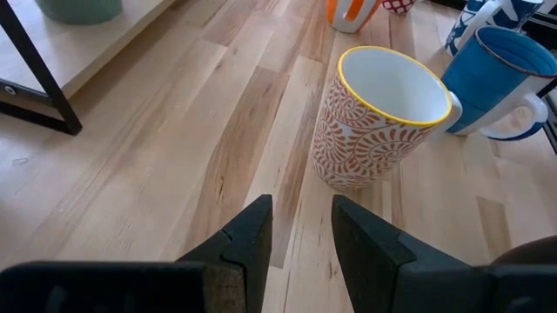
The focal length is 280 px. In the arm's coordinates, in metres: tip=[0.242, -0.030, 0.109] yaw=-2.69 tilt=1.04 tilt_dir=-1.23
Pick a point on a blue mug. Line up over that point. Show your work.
Blue mug: pixel (500, 78)
Spot straight below the gripper: (262, 290)
Gap right in the image: about 0.212 m
Gap up in the image: about 0.178 m
Image right, in the arm's axes = (cos(yaw), sin(yaw)) = (cos(-2.69), sin(-2.69)) = (-0.900, -0.436)
Image up, in the arm's axes = (-sin(yaw), cos(yaw)) = (0.436, -0.900)
Move = gap right * image right + gap up * image up = 0.212 * (-0.900, -0.436) + 0.178 * (0.436, -0.900) = (-0.113, -0.253) m
New position = tip + move = (0.242, -0.030) + (-0.113, -0.253) = (0.129, -0.283) m
Distance to move = sqrt((-0.113)^2 + (-0.253)^2) = 0.277 m
Lined up already (within 0.02 m)? 0.277 >= 0.02, so no
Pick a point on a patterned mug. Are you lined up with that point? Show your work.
Patterned mug: pixel (382, 117)
Spot straight below the gripper: (262, 290)
Gap right in the image: about 0.059 m
Gap up in the image: about 0.079 m
Image right, in the arm's axes = (cos(yaw), sin(yaw)) = (cos(-2.69), sin(-2.69)) = (-0.900, -0.436)
Image up, in the arm's axes = (-sin(yaw), cos(yaw)) = (0.436, -0.900)
Move = gap right * image right + gap up * image up = 0.059 * (-0.900, -0.436) + 0.079 * (0.436, -0.900) = (-0.019, -0.097) m
New position = tip + move = (0.242, -0.030) + (-0.019, -0.097) = (0.223, -0.127) m
Distance to move = sqrt((-0.019)^2 + (-0.097)^2) = 0.099 m
Lined up (within 0.02 m)? 0.099 >= 0.02, so no
